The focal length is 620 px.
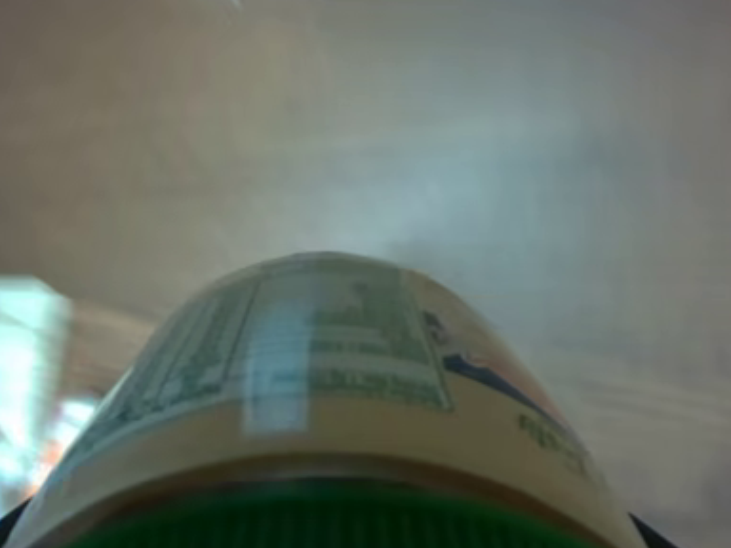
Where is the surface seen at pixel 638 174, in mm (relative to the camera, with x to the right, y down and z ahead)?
(140, -52, 325)

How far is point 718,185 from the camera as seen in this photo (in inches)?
12.72

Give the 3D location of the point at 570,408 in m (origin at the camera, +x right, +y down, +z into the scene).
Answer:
(0.106, 0.070, 0.326)

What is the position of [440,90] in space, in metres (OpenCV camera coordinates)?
(0.040, -0.098, 0.331)

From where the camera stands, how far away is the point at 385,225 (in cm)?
33.2

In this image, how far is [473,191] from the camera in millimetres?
330

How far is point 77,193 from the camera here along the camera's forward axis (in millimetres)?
341

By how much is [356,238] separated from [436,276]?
47mm

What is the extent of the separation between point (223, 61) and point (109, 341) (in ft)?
0.55

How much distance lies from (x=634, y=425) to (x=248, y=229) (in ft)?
0.74

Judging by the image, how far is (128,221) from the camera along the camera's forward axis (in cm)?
34.0

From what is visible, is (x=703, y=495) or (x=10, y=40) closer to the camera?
(x=703, y=495)

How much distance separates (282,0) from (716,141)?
9.43 inches

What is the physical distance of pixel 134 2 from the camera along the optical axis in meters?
0.34

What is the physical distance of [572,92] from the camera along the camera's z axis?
327 millimetres

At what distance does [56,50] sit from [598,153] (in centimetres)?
30.6

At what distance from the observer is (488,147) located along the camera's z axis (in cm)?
33.0

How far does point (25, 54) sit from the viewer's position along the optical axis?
0.34 metres

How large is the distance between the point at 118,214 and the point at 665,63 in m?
0.30

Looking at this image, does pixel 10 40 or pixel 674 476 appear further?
pixel 10 40
